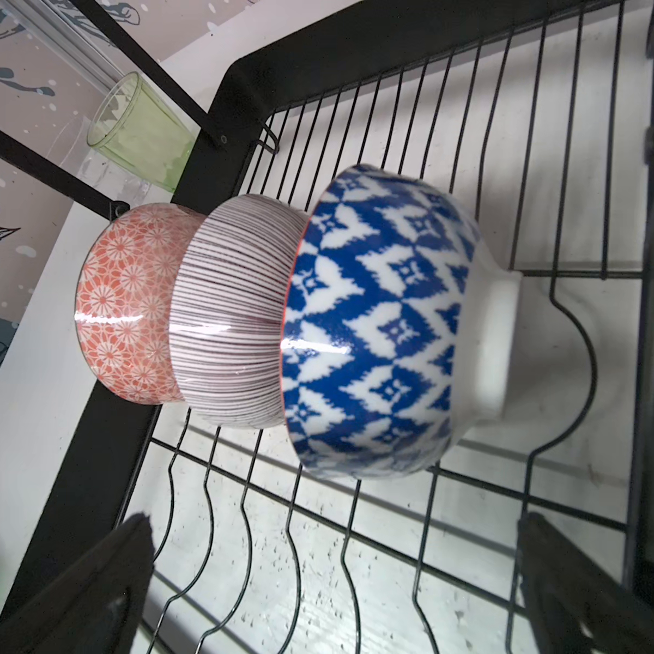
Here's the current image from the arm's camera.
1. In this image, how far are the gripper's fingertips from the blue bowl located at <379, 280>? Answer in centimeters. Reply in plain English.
Measured at the fingertips, my distance to the blue bowl located at <379, 280> is 6.2 cm.
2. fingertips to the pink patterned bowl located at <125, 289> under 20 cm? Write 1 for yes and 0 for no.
1
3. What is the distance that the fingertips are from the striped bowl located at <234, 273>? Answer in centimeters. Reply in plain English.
Measured at the fingertips, my distance to the striped bowl located at <234, 273> is 9.2 cm.
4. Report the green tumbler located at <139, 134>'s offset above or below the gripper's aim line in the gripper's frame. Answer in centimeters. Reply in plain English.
The TCP, moving up or down in the gripper's own frame to center on the green tumbler located at <139, 134>, needs to go 7.9 cm up.
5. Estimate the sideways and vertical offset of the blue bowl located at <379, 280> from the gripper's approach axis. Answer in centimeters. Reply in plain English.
Aligning the claw with the blue bowl located at <379, 280> in the gripper's frame takes 1.3 cm right and 5.2 cm up.
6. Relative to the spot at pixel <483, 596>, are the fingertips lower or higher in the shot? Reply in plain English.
In the shot, the fingertips appear higher than the spot at pixel <483, 596>.
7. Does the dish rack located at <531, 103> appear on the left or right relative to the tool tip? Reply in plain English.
With the gripper as reference, the dish rack located at <531, 103> sits to the right.
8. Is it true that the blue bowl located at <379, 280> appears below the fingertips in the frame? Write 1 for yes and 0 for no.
0.
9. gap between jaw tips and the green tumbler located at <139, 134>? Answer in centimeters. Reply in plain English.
The gap between the jaw tips and the green tumbler located at <139, 134> is about 38.6 cm.
